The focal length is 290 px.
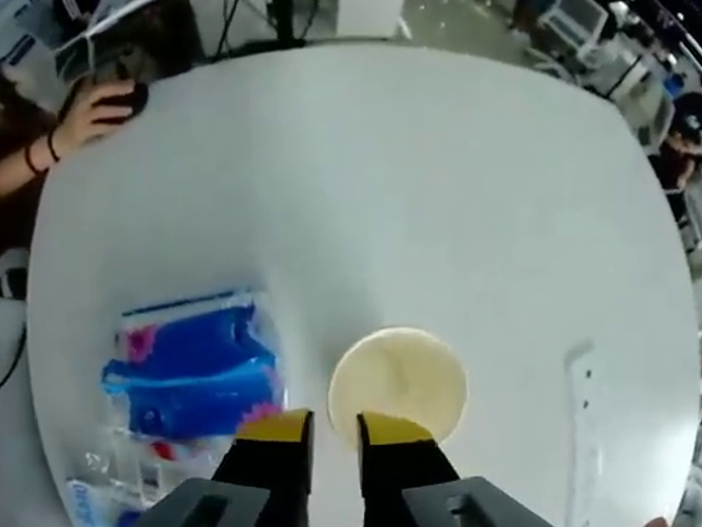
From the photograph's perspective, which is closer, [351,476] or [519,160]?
[351,476]

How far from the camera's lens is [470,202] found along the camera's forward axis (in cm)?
26.6

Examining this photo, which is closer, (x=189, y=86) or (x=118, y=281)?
(x=118, y=281)

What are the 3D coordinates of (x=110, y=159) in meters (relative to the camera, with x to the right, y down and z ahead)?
(-0.271, -0.127, 0.240)

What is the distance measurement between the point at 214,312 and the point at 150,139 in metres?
0.219

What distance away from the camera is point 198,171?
0.799 ft

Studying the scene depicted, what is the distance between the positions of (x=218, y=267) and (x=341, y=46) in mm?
337

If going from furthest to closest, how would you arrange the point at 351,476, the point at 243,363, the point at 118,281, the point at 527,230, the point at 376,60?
1. the point at 376,60
2. the point at 527,230
3. the point at 118,281
4. the point at 351,476
5. the point at 243,363

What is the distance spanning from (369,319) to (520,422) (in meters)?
0.173

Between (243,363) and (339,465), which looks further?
(339,465)

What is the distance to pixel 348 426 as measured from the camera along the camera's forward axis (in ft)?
0.427

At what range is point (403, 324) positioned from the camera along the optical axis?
22.2cm

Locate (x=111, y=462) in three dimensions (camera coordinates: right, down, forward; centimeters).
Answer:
(-19.0, 15.7, 13.6)

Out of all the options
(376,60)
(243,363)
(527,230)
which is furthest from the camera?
(376,60)

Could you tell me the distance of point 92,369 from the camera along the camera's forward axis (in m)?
0.174

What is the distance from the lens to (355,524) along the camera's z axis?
166mm

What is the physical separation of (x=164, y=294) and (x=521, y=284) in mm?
317

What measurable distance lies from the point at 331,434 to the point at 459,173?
0.866 ft

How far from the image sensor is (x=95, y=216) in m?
0.218

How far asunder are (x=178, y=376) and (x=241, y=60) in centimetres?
37.4

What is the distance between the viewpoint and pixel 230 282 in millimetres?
216

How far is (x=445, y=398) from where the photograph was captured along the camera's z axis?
0.139 metres

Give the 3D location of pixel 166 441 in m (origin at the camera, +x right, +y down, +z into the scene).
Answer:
(-0.131, 0.126, 0.152)
